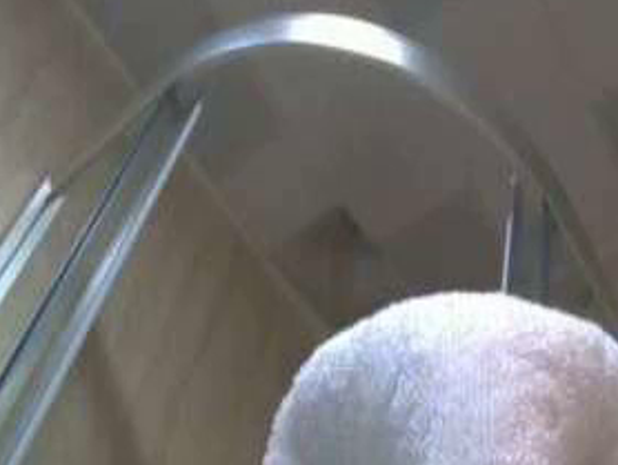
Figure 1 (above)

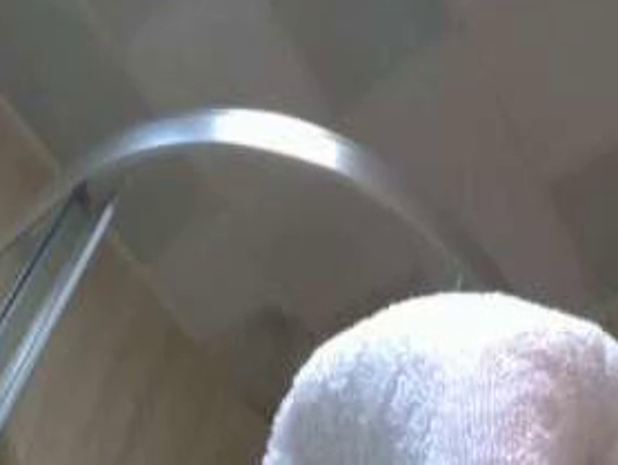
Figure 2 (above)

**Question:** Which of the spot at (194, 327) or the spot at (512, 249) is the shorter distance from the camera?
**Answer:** spot at (512, 249)

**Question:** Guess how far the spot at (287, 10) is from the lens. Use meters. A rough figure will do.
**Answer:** 1.4

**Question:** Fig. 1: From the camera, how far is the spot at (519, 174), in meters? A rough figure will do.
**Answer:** 1.2

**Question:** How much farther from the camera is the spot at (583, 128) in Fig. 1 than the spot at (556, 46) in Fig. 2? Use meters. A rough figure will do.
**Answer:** 0.2

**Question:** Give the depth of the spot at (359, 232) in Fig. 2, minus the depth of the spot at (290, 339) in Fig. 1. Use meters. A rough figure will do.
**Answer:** -0.3

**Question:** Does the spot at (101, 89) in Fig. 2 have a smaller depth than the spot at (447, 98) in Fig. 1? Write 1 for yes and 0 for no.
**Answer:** 0

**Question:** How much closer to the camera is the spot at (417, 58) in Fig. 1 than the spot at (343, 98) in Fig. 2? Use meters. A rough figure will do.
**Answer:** 0.3

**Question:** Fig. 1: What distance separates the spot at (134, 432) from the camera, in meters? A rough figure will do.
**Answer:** 1.5

